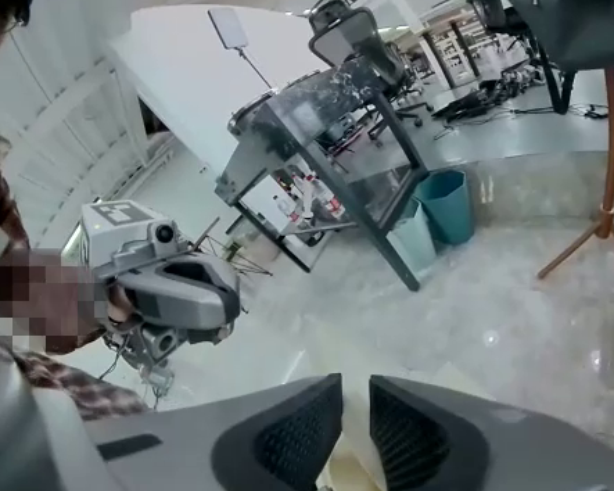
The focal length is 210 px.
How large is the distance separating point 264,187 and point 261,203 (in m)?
0.158

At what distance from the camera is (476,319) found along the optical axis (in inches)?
21.33

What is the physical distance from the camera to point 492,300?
1.766 ft

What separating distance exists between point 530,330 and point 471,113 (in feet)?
4.340

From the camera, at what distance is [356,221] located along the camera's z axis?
69.0 centimetres

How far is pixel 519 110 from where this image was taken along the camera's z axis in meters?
0.685

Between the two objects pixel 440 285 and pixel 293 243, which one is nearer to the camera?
pixel 440 285

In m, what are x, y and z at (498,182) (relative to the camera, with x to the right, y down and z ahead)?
(0.754, -0.294, 0.627)

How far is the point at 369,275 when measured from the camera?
1121 mm

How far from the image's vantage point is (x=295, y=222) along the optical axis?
1364 mm

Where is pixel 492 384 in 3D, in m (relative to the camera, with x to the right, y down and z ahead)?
(0.526, 0.401, 0.370)

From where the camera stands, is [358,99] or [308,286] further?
[308,286]

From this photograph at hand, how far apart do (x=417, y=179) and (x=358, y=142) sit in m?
1.720

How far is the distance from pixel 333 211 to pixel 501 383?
3.084 ft

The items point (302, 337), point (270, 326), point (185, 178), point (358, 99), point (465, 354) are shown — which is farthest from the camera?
point (185, 178)

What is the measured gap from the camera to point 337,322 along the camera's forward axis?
3.423 feet

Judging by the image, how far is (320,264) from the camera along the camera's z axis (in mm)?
1604

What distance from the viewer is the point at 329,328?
3.471ft

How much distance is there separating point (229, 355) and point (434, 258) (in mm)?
1769

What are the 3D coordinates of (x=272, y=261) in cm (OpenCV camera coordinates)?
(-39.5, 17.5, 241.0)

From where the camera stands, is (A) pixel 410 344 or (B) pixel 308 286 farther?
(B) pixel 308 286

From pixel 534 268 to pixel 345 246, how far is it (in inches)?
46.25

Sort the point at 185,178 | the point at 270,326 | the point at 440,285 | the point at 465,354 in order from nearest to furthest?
the point at 465,354
the point at 440,285
the point at 270,326
the point at 185,178
